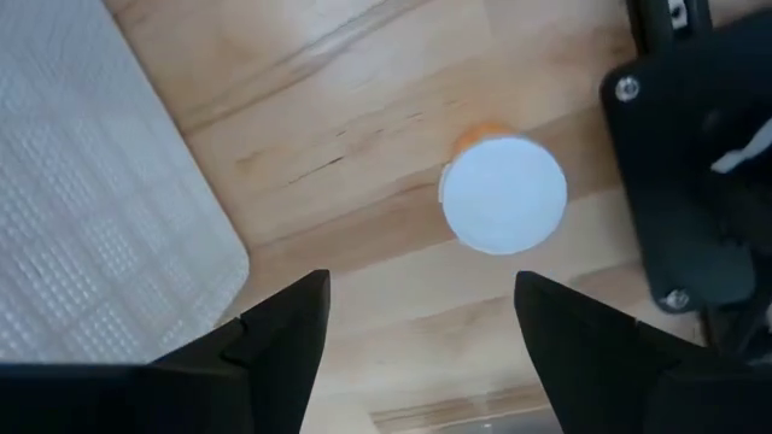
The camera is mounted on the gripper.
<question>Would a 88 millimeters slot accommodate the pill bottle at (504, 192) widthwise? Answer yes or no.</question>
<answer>yes</answer>
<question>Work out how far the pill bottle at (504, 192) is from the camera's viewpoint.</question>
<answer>146 millimeters</answer>
